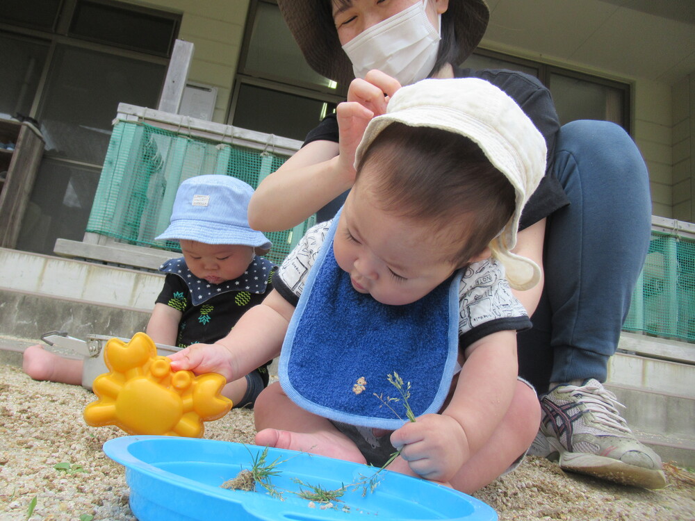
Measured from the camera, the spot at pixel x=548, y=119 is 102.8 centimetres away.
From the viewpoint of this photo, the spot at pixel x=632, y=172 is 100.8 centimetres away.
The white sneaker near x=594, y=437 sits 90.5 centimetres from the camera.
